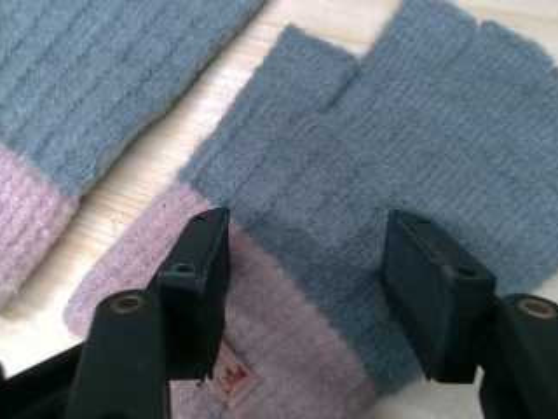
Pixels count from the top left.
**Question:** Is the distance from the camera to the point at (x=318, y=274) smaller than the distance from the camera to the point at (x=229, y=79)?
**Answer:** yes

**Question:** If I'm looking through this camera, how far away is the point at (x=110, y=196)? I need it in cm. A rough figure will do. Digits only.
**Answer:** 13

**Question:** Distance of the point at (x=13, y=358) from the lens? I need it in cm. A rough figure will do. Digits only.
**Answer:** 12

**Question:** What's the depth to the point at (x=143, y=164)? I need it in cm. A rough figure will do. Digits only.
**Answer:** 13

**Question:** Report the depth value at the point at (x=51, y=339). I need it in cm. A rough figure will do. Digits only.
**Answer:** 12

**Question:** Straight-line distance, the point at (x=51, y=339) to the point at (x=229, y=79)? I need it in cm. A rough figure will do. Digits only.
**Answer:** 10

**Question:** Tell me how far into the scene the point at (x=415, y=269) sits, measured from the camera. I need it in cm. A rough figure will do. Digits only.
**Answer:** 8

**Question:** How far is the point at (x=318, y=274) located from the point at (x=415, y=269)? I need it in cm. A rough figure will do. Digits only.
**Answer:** 4

